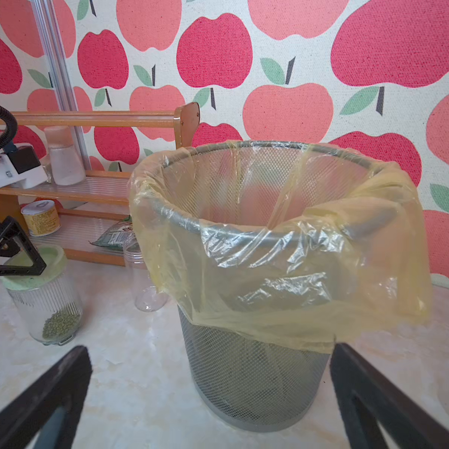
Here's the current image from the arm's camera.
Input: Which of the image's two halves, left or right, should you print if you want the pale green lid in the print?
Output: Left.
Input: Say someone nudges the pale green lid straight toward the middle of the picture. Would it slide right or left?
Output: Right.
